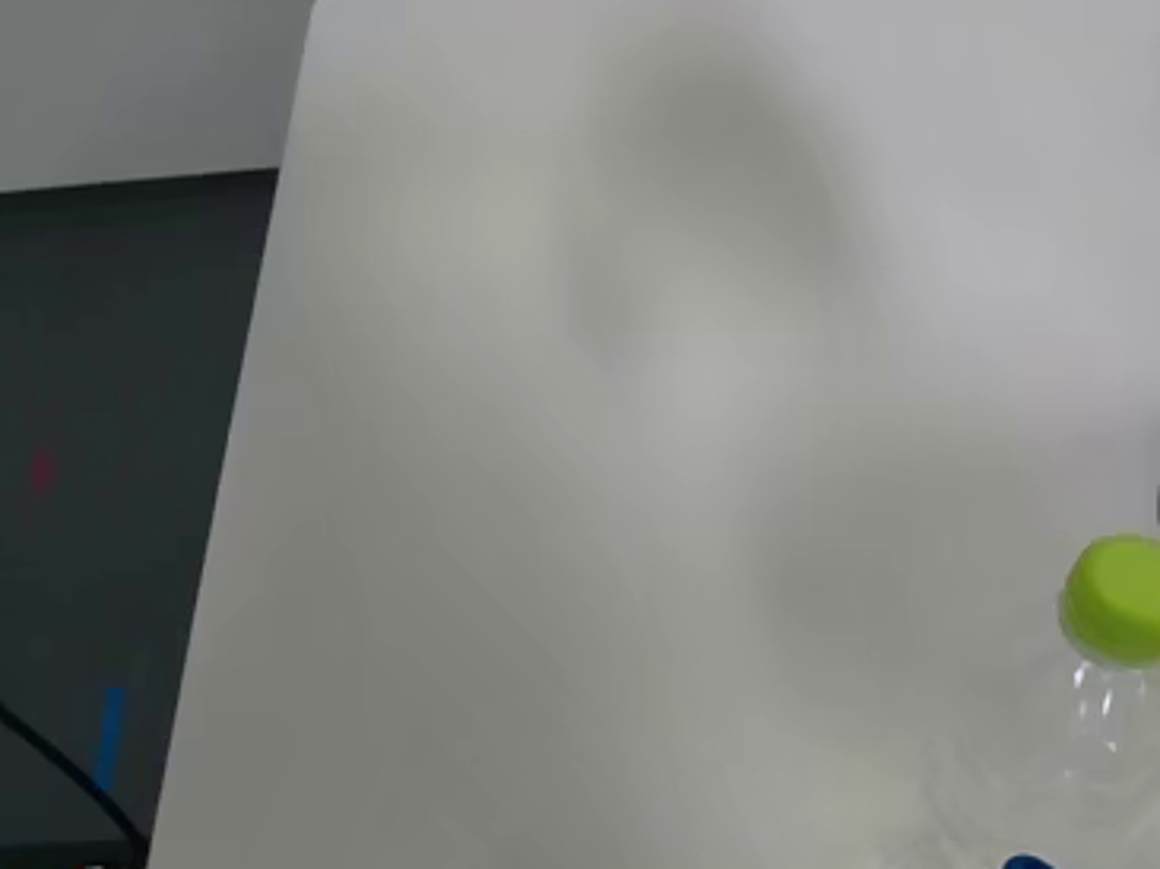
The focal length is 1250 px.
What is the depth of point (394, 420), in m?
0.636
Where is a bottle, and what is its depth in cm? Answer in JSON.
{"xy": [1079, 731], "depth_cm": 31.6}
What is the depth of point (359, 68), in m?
0.853
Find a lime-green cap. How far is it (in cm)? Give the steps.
Pixel: (1114, 594)
Edge pixels: (1114, 661), (1154, 540)
Size in pixels = √((1154 - 1114)² + (661 - 540)²) = 127 px
Real size ≈ 3.1 cm
Distance from the camera = focal length × real size / size in pixels = 1250 × 3.1 / 127 = 30.5 cm
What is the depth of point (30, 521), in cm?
171.6
